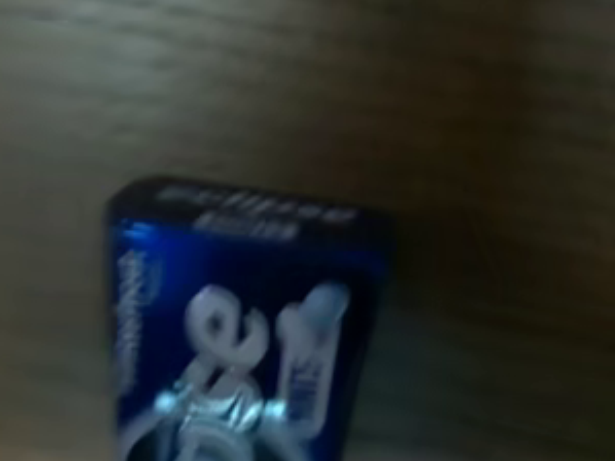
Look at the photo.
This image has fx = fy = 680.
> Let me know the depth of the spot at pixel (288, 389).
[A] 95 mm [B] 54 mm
[A]
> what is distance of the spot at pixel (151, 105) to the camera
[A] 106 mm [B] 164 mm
[A]
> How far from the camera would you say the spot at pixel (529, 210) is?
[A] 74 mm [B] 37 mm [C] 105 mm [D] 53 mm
[C]
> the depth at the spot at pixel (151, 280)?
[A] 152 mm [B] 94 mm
[B]
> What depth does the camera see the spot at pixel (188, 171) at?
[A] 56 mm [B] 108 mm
[B]
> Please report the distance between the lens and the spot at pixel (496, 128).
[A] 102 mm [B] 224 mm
[A]
